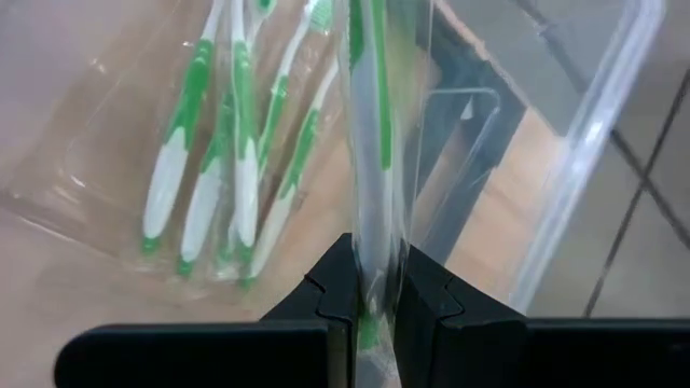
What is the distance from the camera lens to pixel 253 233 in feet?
0.676

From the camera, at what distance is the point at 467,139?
28.3cm

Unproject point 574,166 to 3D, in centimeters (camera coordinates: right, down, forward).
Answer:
(24.4, -2.6, 36.8)

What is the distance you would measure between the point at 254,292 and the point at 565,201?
1.077 feet

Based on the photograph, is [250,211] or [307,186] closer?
[250,211]

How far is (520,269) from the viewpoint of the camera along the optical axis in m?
0.339

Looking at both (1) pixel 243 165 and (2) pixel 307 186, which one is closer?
(1) pixel 243 165

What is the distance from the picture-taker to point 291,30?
0.685 feet

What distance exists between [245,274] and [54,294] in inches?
3.71

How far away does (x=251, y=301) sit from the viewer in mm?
221

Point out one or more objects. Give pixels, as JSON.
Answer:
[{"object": "green toothbrush", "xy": [371, 119]}]

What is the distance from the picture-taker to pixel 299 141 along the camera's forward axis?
0.731 ft

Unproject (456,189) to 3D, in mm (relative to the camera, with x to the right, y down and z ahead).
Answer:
(92, -2, 286)

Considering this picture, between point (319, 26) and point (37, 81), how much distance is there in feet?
0.489

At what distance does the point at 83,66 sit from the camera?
17.2 centimetres

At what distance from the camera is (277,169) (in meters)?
0.218

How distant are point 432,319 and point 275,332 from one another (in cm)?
3.8

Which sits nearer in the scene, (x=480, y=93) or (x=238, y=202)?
(x=238, y=202)
